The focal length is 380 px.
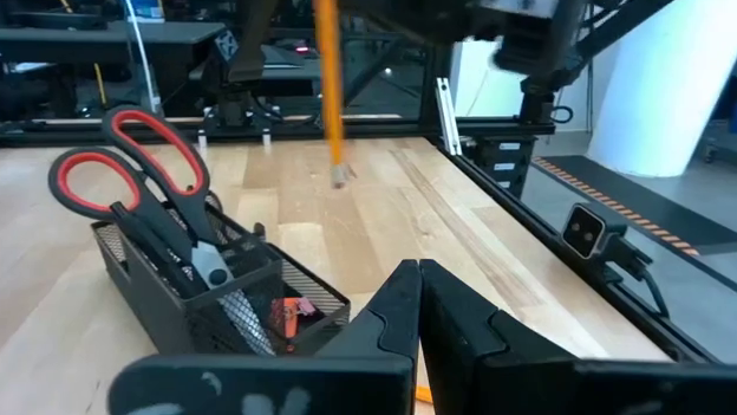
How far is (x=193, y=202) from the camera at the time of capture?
9.35 inches

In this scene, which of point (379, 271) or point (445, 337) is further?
point (379, 271)

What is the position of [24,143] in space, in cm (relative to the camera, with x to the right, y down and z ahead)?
(-55.9, -10.4, 61.9)

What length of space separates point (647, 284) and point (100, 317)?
0.448m

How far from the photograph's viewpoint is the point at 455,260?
1.262 feet

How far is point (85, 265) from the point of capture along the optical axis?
0.351m

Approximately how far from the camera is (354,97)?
705mm

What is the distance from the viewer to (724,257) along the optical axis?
201.0 cm

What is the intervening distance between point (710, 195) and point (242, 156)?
348.7cm

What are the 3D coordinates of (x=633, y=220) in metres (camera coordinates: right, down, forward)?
(1.660, 0.081, 2.357)

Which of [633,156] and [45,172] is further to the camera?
[633,156]

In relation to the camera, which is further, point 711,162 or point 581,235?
point 711,162

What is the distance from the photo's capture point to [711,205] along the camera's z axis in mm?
2629

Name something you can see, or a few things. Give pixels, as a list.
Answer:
- red-handled scissors (124, 182)

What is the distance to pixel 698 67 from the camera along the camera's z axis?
2724mm

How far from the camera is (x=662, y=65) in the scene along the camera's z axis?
111.30 inches

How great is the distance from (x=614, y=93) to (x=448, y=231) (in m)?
3.565

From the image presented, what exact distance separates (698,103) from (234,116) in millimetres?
3531
